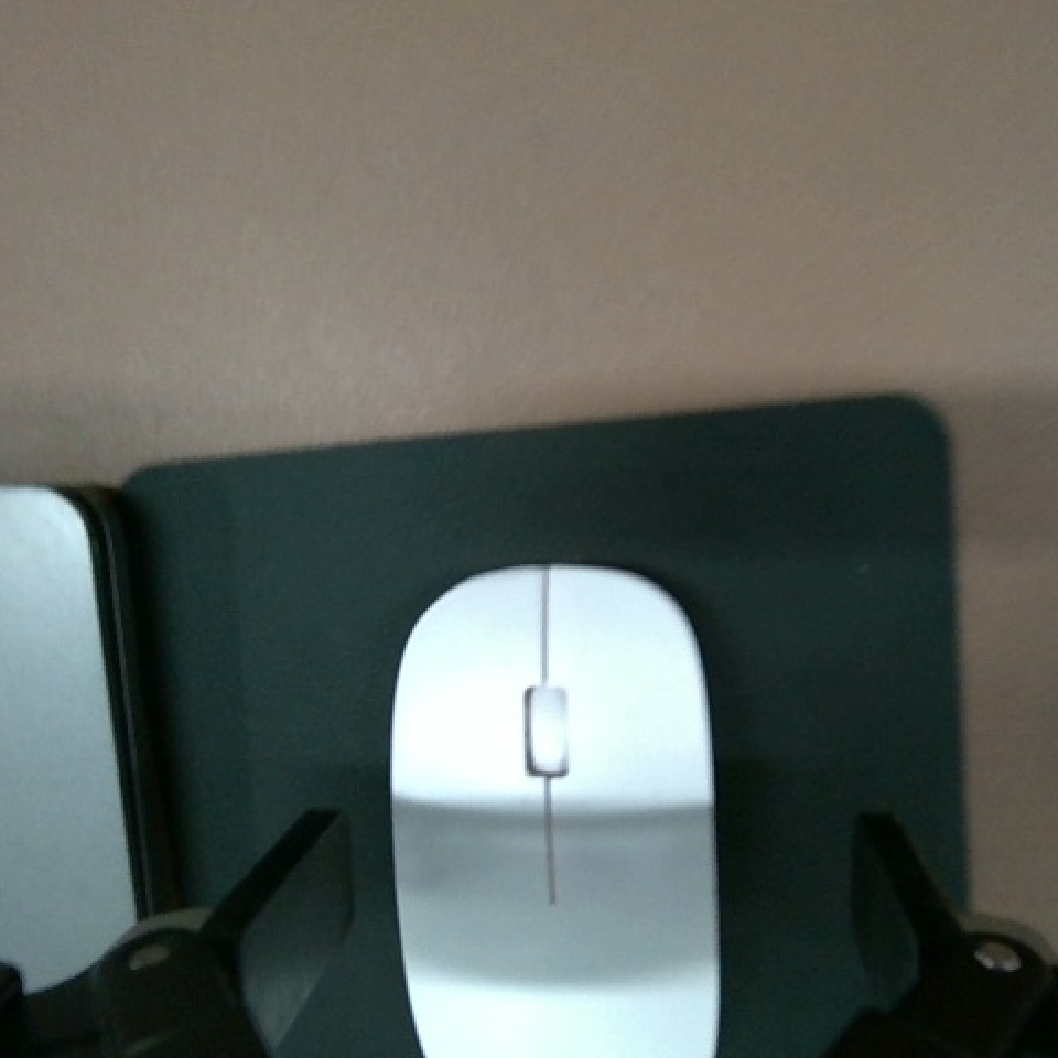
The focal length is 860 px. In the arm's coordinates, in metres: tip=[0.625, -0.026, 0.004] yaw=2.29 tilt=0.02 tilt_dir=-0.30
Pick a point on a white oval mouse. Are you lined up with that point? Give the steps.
White oval mouse: pixel (554, 818)
Spot straight below the gripper: (601, 861)
Error right in the picture: about -0.007 m
Error up in the picture: about 0.013 m
Picture right, in the arm's axes = (cos(yaw), sin(yaw)) = (cos(2.29), sin(2.29)) = (-0.659, 0.752)
Picture up, in the arm's axes = (-sin(yaw), cos(yaw)) = (-0.752, -0.659)
Move = error right * picture right + error up * picture up = -0.007 * (-0.659, 0.752) + 0.013 * (-0.752, -0.659) = (-0.005, -0.014) m
New position = tip + move = (0.625, -0.026) + (-0.005, -0.014) = (0.620, -0.040) m
Distance to move = sqrt((-0.005)^2 + (-0.014)^2) = 0.015 m
Lined up (within 0.02 m)? 0.015 < 0.02, so yes
